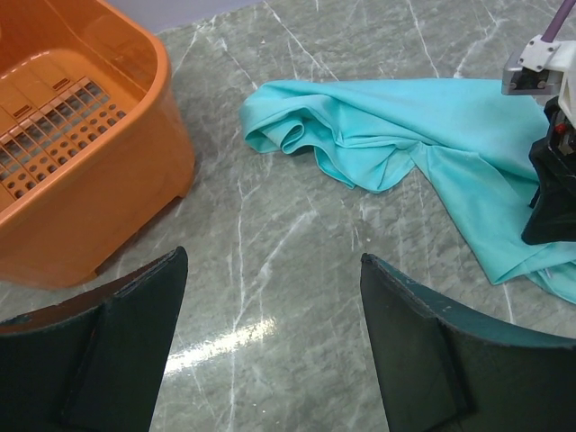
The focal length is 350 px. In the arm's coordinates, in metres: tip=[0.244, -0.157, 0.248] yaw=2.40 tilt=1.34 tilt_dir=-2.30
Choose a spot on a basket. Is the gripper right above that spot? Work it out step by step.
Basket: at (96, 153)
Spot straight below the gripper: (288, 337)
Offset right in the image ≈ -0.143 m
Offset up in the image ≈ 0.110 m
Image right, in the arm's axes = (cos(yaw), sin(yaw)) = (cos(2.40), sin(2.40)) = (-0.737, 0.675)
Image up, in the arm's axes = (-sin(yaw), cos(yaw)) = (-0.675, -0.737)
Move = offset right × image right + offset up × image up = -0.143 × (-0.737, 0.675) + 0.110 × (-0.675, -0.737) = (0.031, -0.178) m
New position = tip + move = (0.244, -0.157) + (0.031, -0.178) = (0.275, -0.335) m
Length of the move = √(0.031² + (-0.178)²) = 0.181 m
Lined up (within 0.02 m)? 0.181 ≥ 0.02, so no
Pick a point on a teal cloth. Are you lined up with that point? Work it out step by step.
Teal cloth: at (469, 135)
Spot straight below the gripper: (288, 337)
Offset right in the image ≈ 0.209 m
Offset up in the image ≈ 0.220 m
Image right, in the arm's axes = (cos(yaw), sin(yaw)) = (cos(2.40), sin(2.40)) = (-0.737, 0.675)
Image up, in the arm's axes = (-sin(yaw), cos(yaw)) = (-0.675, -0.737)
Move = offset right × image right + offset up × image up = 0.209 × (-0.737, 0.675) + 0.220 × (-0.675, -0.737) = (-0.303, -0.021) m
New position = tip + move = (0.244, -0.157) + (-0.303, -0.021) = (-0.059, -0.178) m
Length of the move = √((-0.303)² + (-0.021)²) = 0.304 m
Lined up (within 0.02 m)? 0.304 ≥ 0.02, so no
